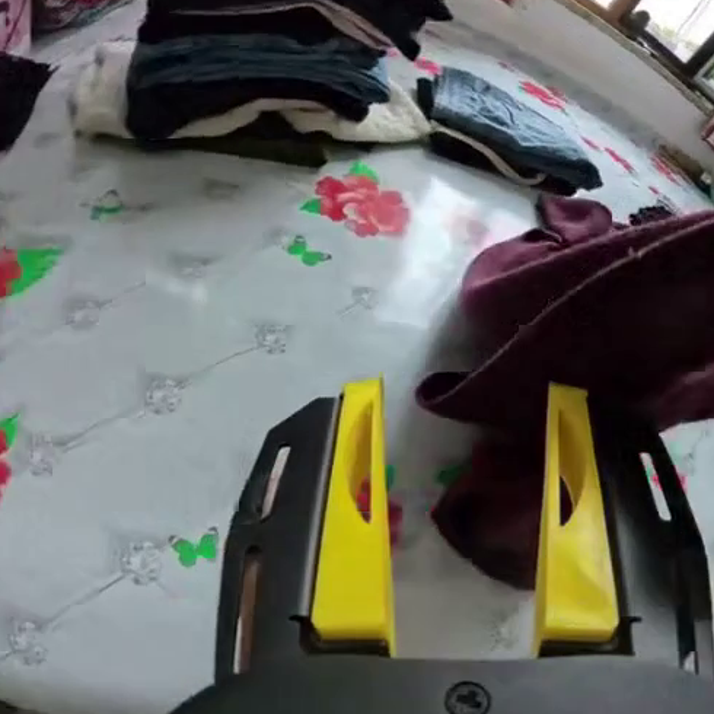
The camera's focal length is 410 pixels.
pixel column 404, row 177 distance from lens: 25.4 inches
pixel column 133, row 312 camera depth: 15.3 inches
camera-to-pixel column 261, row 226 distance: 19.5 inches
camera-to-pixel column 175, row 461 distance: 12.8 inches
